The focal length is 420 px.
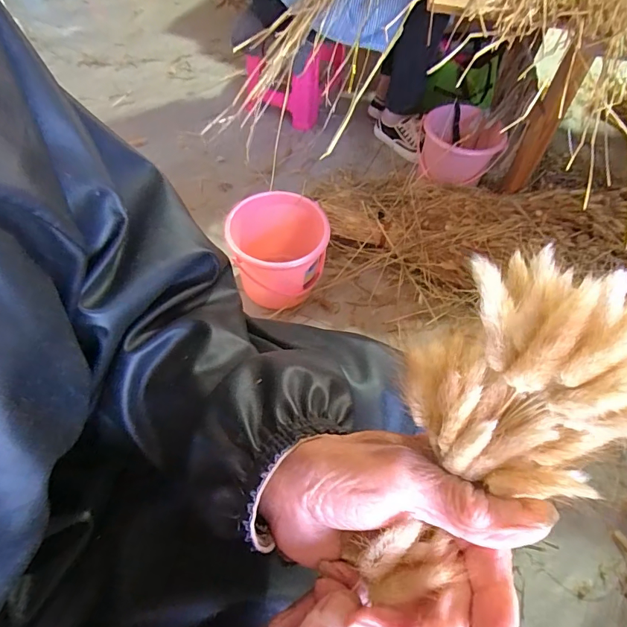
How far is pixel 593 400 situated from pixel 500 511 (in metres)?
0.059

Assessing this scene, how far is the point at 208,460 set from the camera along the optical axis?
0.238 meters

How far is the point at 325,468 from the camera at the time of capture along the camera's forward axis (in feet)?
0.643

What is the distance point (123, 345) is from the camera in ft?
0.972

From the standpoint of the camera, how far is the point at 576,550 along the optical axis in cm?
75.4

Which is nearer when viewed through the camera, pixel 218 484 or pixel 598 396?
pixel 598 396

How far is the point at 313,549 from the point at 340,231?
3.058 feet

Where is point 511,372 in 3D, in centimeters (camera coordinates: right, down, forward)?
(8.2, 2.4, 17.2)

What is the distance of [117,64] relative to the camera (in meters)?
1.565

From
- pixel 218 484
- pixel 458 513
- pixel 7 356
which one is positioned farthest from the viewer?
pixel 218 484

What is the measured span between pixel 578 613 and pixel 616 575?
99 millimetres

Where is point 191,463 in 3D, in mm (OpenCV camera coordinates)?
(-72, 89, 247)

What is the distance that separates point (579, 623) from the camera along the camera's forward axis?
0.694m

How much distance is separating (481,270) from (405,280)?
890mm

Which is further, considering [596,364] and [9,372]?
[9,372]

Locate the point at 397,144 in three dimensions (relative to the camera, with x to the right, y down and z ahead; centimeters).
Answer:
(27.3, -55.3, 136.5)

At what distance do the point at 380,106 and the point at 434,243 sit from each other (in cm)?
68.6

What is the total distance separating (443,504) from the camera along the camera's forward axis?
178 mm

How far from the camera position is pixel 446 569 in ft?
0.579

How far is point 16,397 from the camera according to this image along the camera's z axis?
20.0 cm

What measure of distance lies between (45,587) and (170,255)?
0.828ft

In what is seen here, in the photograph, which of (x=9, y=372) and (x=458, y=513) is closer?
(x=458, y=513)

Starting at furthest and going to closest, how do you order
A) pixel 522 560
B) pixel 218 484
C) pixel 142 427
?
pixel 522 560 → pixel 142 427 → pixel 218 484
